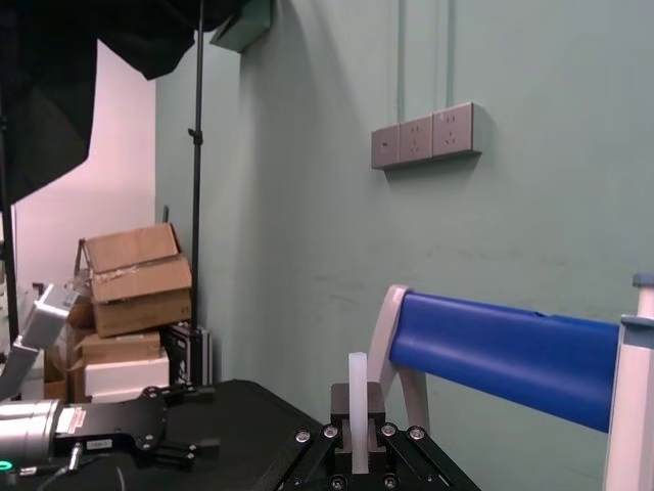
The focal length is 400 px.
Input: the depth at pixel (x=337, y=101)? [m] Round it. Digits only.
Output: 1.08
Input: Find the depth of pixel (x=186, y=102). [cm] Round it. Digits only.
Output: 207
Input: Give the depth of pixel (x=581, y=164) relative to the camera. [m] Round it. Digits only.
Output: 0.61
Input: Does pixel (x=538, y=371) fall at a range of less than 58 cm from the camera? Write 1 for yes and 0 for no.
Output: 1
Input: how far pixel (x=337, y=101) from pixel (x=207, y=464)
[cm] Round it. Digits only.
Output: 90
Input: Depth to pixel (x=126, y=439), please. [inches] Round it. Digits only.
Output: 15
